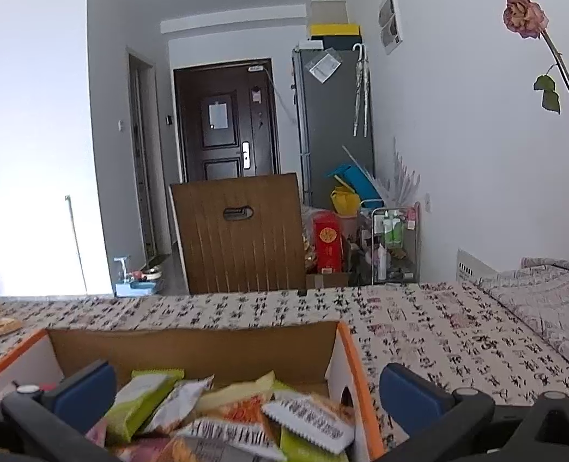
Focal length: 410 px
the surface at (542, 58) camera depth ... 0.810 m
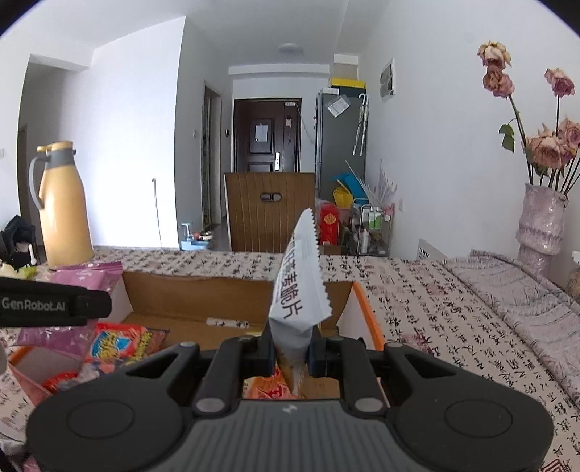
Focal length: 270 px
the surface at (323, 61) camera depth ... 3.341 m
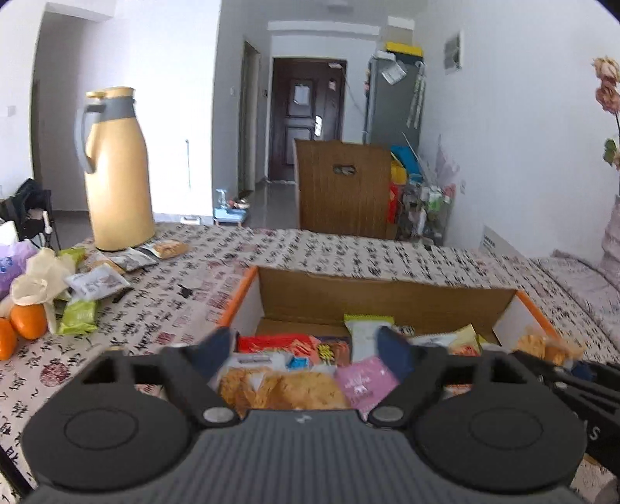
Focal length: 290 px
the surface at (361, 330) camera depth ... 0.289 m
